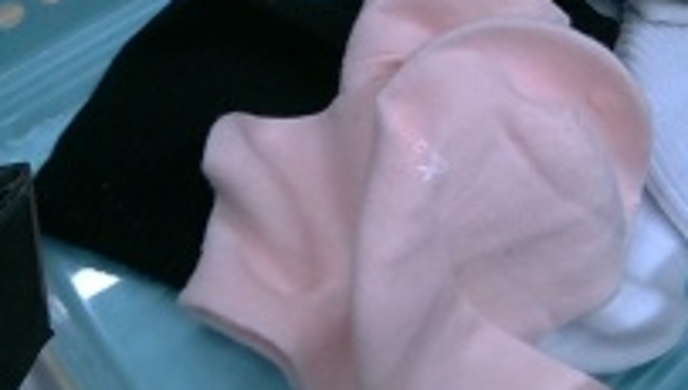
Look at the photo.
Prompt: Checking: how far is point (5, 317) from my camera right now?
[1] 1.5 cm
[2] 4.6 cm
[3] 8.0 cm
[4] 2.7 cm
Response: 3

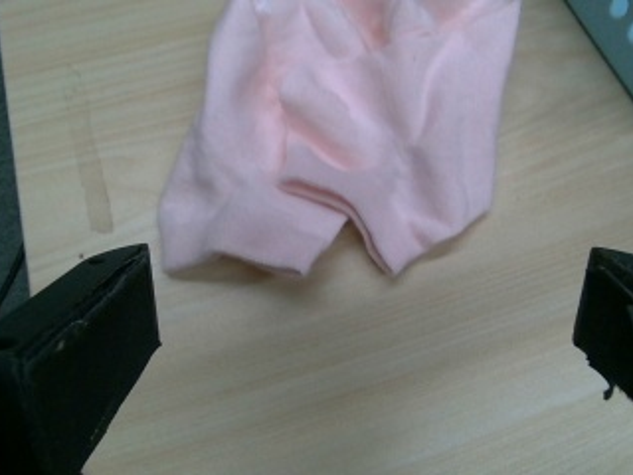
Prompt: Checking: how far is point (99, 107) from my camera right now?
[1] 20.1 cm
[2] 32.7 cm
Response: 1

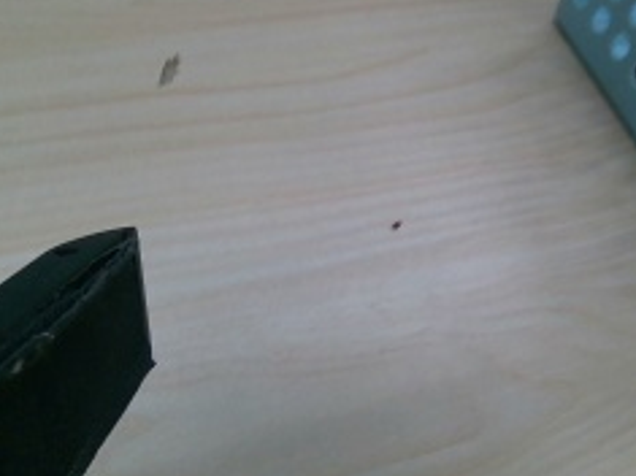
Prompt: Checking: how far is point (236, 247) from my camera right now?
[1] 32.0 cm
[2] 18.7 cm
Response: 2

